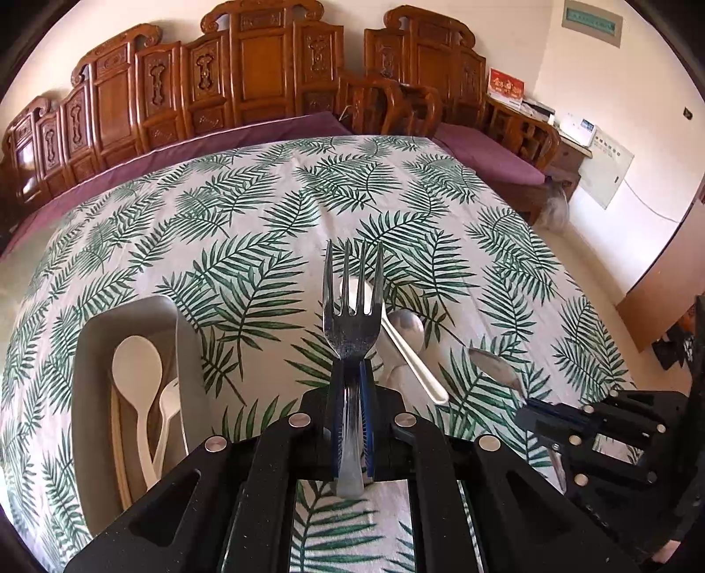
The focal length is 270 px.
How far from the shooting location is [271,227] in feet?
1.072

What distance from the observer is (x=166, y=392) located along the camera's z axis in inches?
6.73

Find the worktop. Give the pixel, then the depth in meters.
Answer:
(265,212), 0.345 meters

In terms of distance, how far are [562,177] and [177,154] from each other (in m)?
1.862

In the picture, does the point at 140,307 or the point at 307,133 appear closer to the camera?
the point at 140,307

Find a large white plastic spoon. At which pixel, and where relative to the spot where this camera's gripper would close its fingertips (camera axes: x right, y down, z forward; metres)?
(137, 375), offset (-0.186, 0.030, 0.043)

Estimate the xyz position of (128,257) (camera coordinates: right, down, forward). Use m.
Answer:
(-0.314, -0.060, 0.282)

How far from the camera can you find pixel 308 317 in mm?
253

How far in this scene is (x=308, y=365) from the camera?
22.5cm

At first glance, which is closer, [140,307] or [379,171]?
[140,307]

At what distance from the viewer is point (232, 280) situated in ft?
0.880

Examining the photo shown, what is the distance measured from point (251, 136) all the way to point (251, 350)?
900 millimetres

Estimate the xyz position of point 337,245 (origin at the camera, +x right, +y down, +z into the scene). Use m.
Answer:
(-0.017, -0.064, 0.314)

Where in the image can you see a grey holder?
(95, 353)

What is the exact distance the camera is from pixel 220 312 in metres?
0.247

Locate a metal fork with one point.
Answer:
(352, 332)

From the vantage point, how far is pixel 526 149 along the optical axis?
95.2 centimetres

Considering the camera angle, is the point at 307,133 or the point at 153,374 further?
the point at 307,133

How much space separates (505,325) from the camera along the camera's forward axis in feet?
0.869

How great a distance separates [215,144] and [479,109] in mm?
1337

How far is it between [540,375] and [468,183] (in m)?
0.387
